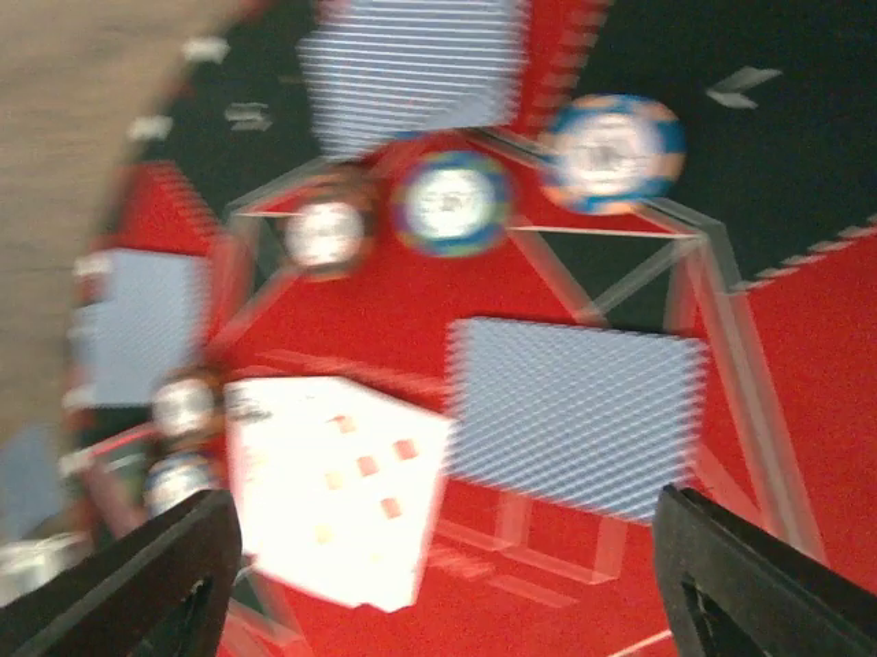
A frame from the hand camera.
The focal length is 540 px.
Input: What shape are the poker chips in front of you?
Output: They are round, flat discs.
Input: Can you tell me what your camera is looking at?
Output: A blurry view of a red and dark patterned surface with playing cards and poker chips on it, and the two dark tips of my gripper at the bottom.
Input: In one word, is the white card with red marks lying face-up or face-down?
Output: Face-up
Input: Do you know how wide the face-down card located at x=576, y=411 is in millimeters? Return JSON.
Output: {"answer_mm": 88}
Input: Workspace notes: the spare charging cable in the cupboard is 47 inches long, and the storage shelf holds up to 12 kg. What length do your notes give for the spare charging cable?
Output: 47 inches
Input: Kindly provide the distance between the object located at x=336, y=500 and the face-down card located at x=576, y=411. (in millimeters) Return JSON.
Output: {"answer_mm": 116}
